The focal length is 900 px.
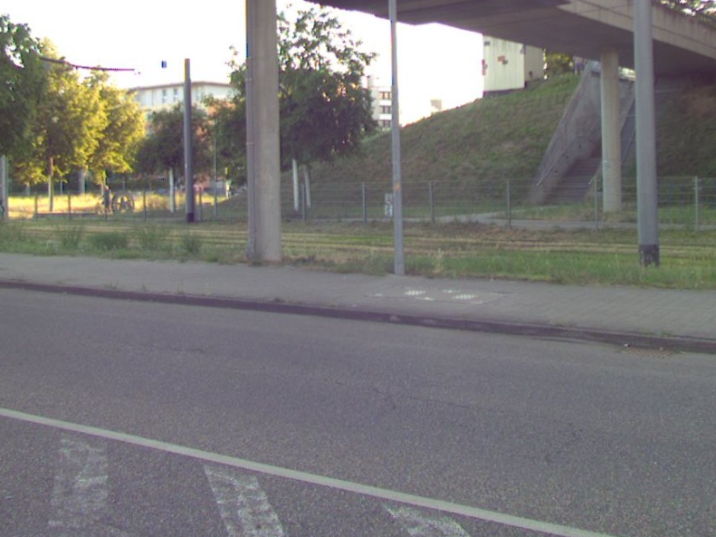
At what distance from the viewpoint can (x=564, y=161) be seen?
4121 centimetres

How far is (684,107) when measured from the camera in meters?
38.4

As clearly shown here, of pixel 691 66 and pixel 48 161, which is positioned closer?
pixel 691 66

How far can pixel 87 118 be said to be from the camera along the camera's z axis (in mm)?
52615

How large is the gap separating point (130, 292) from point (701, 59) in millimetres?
29261

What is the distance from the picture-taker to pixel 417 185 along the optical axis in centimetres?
4117

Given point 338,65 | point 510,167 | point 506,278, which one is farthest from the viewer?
point 510,167

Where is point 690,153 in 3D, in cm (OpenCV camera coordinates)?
(1278, -440, 3590)

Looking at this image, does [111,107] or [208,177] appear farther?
[111,107]

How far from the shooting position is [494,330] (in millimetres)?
10178

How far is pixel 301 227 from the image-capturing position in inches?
1206

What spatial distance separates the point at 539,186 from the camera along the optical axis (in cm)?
3902

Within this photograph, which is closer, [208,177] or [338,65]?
[338,65]

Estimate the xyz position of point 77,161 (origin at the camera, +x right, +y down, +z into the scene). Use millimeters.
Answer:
(-17025, -6274, 53300)

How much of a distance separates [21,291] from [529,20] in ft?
55.4

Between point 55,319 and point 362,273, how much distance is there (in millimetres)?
5557

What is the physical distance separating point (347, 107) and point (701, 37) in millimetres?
13921

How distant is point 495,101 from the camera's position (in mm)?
45816

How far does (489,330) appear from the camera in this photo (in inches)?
401

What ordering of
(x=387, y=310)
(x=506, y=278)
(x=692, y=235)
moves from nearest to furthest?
(x=387, y=310)
(x=506, y=278)
(x=692, y=235)

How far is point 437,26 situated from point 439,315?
16.8 metres

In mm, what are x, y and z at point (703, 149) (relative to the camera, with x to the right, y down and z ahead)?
(13317, -4539, 35967)

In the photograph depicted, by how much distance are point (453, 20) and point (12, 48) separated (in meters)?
12.0
